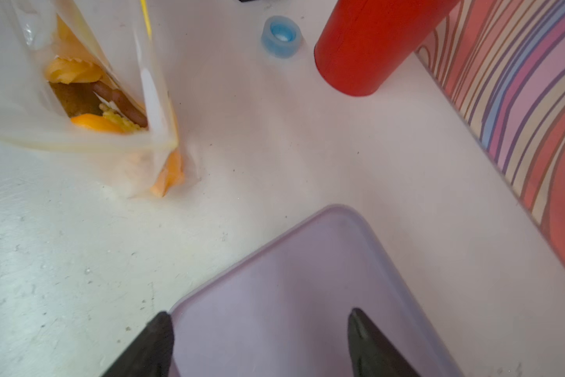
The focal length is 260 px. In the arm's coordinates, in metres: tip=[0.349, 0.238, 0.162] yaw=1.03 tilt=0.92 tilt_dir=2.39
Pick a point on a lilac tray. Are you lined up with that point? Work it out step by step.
Lilac tray: pixel (260, 327)
Spot straight below the gripper: (218, 310)
Gap right in the image ≈ 0.037 m
Gap up in the image ≈ -0.011 m
Image right, in the arm's axes = (cos(yaw), sin(yaw)) = (cos(1.03), sin(1.03)) = (0.515, 0.857)
Image up, in the arm's axes = (-sin(yaw), cos(yaw)) = (-0.857, 0.515)
Move = gap right × image right + gap up × image up = 0.037 × (0.515, 0.857) + (-0.011) × (-0.857, 0.515) = (0.028, 0.026) m
Goal = tip + move = (0.349, 0.238) + (0.028, 0.026) = (0.377, 0.264) m
Length of the move = √(0.028² + 0.026²) = 0.038 m
Lined up (within 0.02 m)? 0.038 ≥ 0.02, so no
